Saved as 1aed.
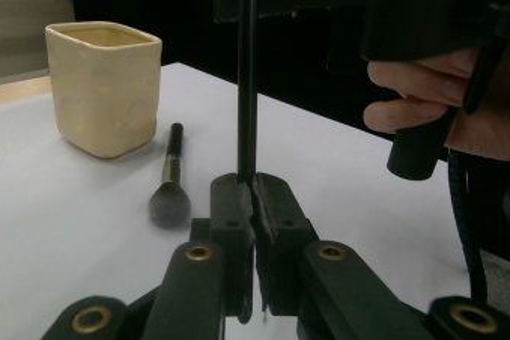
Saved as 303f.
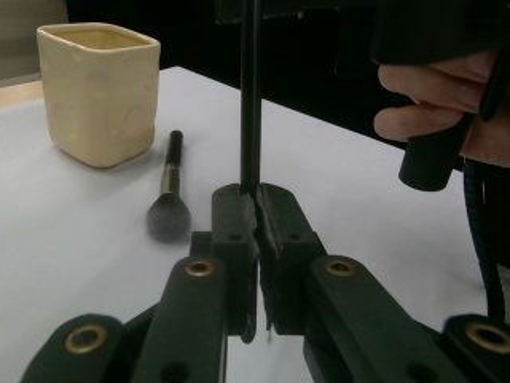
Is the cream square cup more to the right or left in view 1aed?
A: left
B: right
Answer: A: left
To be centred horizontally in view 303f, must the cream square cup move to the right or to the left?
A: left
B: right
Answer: B: right
